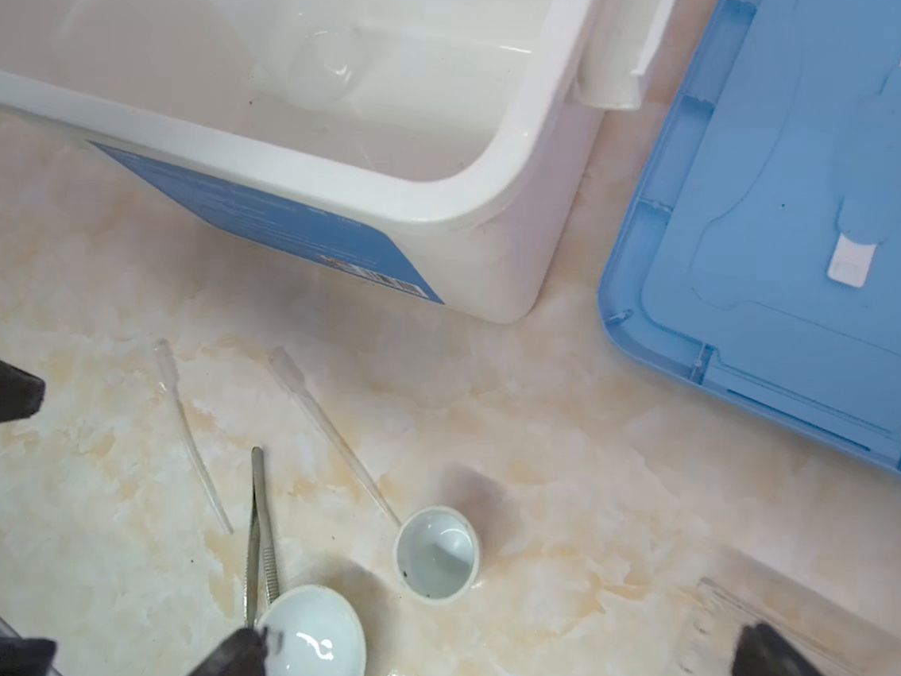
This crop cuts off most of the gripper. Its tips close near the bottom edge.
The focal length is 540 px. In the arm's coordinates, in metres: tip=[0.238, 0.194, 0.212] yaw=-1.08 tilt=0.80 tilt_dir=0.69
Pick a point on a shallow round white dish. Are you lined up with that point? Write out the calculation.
Shallow round white dish: pixel (313, 658)
Where the gripper would land if lowered vertically: (571, 574)
Error right in the image: about -0.143 m
Error up in the image: about -0.040 m
Image right, in the arm's axes = (cos(yaw), sin(yaw)) = (cos(-1.08), sin(-1.08)) = (0.471, -0.882)
Image up, in the arm's axes = (-sin(yaw), cos(yaw)) = (0.882, 0.471)
Move = error right * image right + error up * image up = -0.143 * (0.471, -0.882) + (-0.040) * (0.882, 0.471) = (-0.103, 0.107) m
Goal = tip + move = (0.238, 0.194) + (-0.103, 0.107) = (0.135, 0.301) m
Length of the move = sqrt((-0.103)^2 + 0.107^2) = 0.149 m
Lined up (within 0.02 m)? 0.149 >= 0.02, so no
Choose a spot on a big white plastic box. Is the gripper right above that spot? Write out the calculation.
Big white plastic box: pixel (484, 197)
Where the gripper would land if lowered vertically: (571, 574)
Error right in the image: about -0.009 m
Error up in the image: about 0.108 m
Image right, in the arm's axes = (cos(yaw), sin(yaw)) = (cos(-1.08), sin(-1.08)) = (0.471, -0.882)
Image up, in the arm's axes = (-sin(yaw), cos(yaw)) = (0.882, 0.471)
Move = error right * image right + error up * image up = -0.009 * (0.471, -0.882) + 0.108 * (0.882, 0.471) = (0.091, 0.059) m
Goal = tip + move = (0.238, 0.194) + (0.091, 0.059) = (0.329, 0.253) m
Length of the move = sqrt(0.091^2 + 0.059^2) = 0.108 m
Lined up (within 0.02 m)? 0.108 >= 0.02, so no
